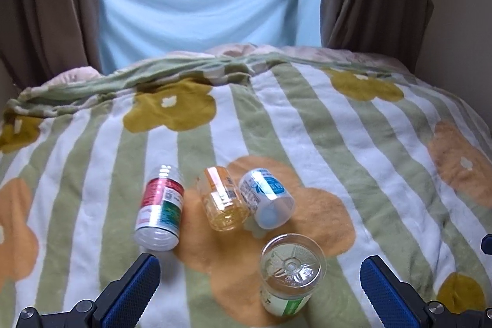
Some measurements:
If the red-green cup at pixel (160,208) and the green-labelled cup at pixel (290,275) swapped places, would the red-green cup at pixel (160,208) end up farther right in the picture?
[A] no
[B] yes
B
When painting this scene from back to front, would the green-labelled cup at pixel (290,275) be painted before the blue-labelled cup at pixel (267,197)?
[A] no
[B] yes
A
Hit the red-green cup at pixel (160,208) from its right side, as seen in the image: would it move toward the picture's middle?
[A] yes
[B] no
B
Suppose the lens is sharp at the distance of the blue-labelled cup at pixel (267,197). Is the green-labelled cup at pixel (290,275) blurry from being in front of the focus or behind the focus?
[A] behind the focus
[B] in front of the focus
B
